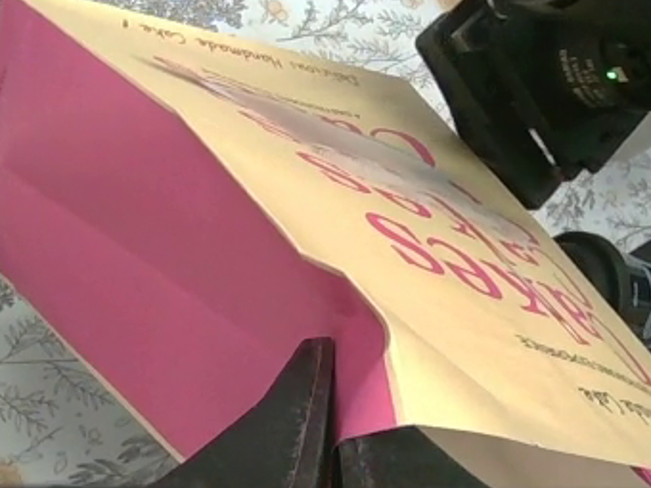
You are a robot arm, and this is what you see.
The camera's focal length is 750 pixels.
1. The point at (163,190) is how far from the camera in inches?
Approx. 7.0in.
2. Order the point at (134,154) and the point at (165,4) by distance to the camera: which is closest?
The point at (134,154).
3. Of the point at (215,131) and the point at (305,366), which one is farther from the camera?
The point at (215,131).
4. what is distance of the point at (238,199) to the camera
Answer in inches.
Approx. 6.2in.
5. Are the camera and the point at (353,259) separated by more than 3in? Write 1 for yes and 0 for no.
1
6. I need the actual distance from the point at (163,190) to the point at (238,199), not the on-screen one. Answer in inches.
Approx. 1.1in.
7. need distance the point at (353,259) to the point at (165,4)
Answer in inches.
Approx. 15.9in.
